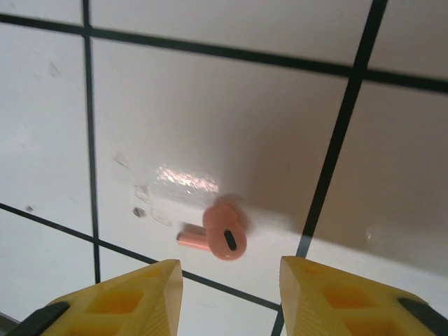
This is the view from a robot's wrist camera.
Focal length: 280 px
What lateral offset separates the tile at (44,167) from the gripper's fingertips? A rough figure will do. Best guess: 9 cm left.
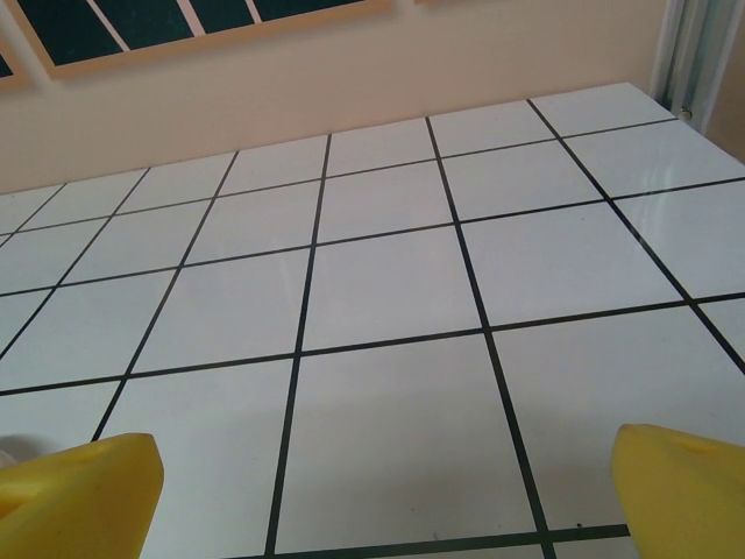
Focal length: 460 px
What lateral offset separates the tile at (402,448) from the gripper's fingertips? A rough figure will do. Best guess: 1 cm right.
